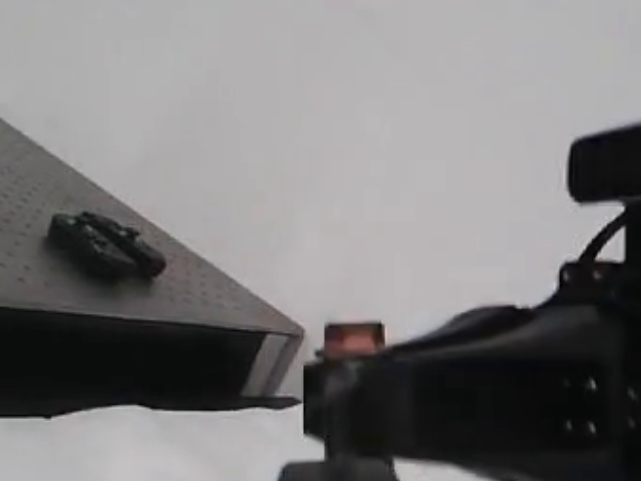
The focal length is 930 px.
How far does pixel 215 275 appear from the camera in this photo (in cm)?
100.4

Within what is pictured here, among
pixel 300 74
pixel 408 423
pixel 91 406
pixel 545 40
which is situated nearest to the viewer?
pixel 408 423

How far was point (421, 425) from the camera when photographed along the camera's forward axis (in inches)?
10.24

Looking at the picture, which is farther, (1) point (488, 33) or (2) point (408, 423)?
(1) point (488, 33)

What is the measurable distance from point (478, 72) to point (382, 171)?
0.134 meters

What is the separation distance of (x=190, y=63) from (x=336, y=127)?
21.7cm

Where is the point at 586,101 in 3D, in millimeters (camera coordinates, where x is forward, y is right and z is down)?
(844, 238, -125)

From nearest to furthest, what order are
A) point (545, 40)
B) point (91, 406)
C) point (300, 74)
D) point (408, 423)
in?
point (408, 423), point (91, 406), point (545, 40), point (300, 74)

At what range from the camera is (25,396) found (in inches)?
26.90

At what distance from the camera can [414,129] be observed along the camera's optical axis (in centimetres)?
93.0

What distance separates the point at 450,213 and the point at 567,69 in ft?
0.554

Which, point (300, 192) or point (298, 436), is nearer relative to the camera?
point (298, 436)

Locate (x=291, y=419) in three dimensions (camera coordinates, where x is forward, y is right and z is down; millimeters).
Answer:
(859, -27, 166)

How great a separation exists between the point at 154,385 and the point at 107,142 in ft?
1.450

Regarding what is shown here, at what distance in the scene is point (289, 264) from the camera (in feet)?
3.257

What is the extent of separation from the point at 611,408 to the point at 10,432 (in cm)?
43.8

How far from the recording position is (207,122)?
3.501 feet

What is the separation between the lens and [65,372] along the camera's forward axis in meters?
0.707

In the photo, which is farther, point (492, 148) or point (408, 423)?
point (492, 148)

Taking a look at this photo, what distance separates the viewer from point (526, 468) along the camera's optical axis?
264 mm

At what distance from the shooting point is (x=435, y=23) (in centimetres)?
92.7

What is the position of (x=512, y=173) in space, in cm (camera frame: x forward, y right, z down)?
(87.3, 17.9, -6.3)

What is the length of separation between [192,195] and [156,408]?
33.6 cm
